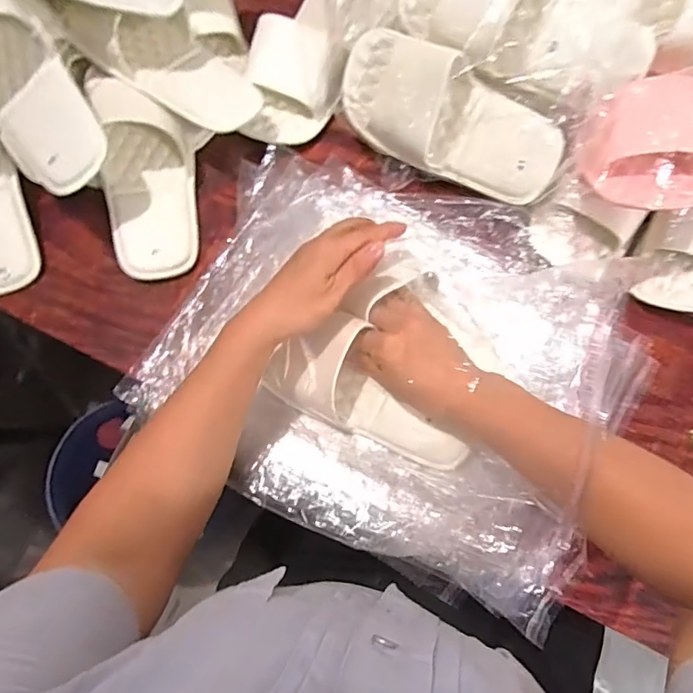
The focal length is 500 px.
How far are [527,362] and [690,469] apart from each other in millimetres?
186

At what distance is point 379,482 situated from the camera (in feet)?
1.475

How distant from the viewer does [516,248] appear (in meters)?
0.540

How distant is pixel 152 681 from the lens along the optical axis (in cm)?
22.7

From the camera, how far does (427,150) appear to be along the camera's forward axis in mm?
528

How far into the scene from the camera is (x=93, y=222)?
56.0 cm

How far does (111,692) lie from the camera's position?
21.6cm

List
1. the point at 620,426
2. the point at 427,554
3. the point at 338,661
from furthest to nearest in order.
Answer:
the point at 620,426 → the point at 427,554 → the point at 338,661

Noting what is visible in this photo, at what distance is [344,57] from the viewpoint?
0.569 metres

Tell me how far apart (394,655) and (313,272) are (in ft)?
0.929

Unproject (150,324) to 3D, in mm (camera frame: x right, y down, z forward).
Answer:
(-204, -19, 540)

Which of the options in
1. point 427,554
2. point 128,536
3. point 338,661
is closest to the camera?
point 338,661

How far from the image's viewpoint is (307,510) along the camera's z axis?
17.11 inches

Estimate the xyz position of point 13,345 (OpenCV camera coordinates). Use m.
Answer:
(-0.782, 0.008, 1.227)

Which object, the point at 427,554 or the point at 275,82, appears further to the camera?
the point at 275,82

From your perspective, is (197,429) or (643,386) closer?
(197,429)

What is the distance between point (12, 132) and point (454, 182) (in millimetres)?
442

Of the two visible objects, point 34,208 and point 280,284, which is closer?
point 280,284

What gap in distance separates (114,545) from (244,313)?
0.198 meters

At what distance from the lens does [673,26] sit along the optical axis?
494 mm

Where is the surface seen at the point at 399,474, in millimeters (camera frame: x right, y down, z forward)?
(51, 122, 454)

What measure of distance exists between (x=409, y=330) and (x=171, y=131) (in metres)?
0.343

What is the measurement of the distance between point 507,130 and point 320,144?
0.674 feet
